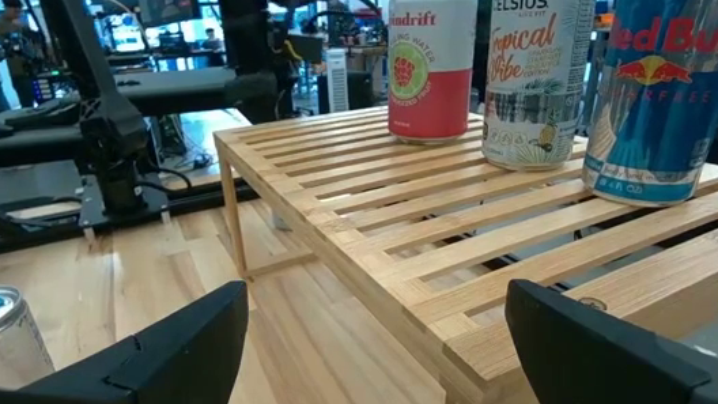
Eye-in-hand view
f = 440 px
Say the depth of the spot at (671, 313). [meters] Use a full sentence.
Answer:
The estimated depth of the spot at (671, 313) from the camera is 0.166 meters.
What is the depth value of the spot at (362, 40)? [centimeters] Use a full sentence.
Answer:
Seen from the camera, the spot at (362, 40) lies at a depth of 517.8 centimeters.
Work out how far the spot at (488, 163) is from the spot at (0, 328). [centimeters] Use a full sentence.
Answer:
Going straight from the spot at (488, 163) to the spot at (0, 328) covers 30.2 centimeters.
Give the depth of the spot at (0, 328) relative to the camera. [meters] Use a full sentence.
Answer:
Measured from the camera, the spot at (0, 328) is 0.214 meters away.
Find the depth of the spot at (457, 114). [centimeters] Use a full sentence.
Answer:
The spot at (457, 114) sits 35.3 centimeters from the camera.
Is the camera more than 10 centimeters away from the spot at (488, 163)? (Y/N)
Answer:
Y.
